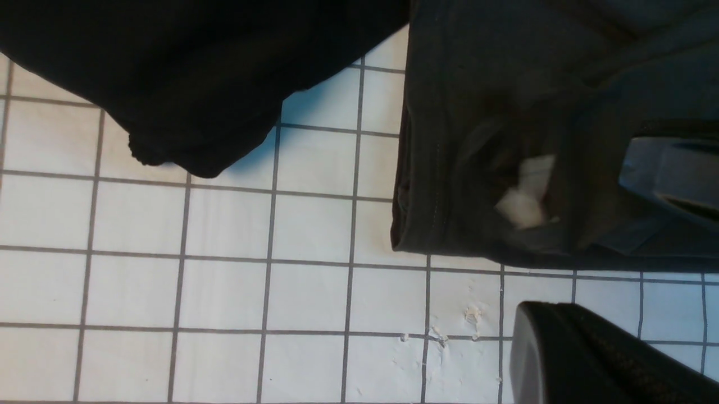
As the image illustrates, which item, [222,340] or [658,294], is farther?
[658,294]

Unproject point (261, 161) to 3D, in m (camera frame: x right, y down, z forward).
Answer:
(-0.058, -0.027, 0.294)

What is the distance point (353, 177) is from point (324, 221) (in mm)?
32

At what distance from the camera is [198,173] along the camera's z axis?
25.6cm

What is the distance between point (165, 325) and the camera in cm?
27.9

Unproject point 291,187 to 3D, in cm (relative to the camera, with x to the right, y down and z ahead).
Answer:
(-4.1, -1.2, 29.6)

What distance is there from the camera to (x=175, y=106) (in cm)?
22.2

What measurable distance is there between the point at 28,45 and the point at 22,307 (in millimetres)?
136

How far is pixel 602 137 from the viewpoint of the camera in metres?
0.310

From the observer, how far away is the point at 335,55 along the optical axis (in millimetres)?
297

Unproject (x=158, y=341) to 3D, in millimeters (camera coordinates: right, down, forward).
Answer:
(-111, 73, 278)

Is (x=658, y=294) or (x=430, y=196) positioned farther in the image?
(x=658, y=294)

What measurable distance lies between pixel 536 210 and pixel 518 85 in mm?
80

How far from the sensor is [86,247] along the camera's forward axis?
0.900 feet

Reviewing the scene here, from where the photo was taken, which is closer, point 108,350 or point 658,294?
point 108,350

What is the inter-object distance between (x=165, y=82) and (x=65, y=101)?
0.095 meters

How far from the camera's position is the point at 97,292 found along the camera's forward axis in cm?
27.4

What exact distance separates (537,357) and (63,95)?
28.1 centimetres

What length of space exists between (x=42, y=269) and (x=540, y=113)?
0.963ft

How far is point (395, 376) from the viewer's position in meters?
0.300

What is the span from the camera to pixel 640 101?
31.7cm
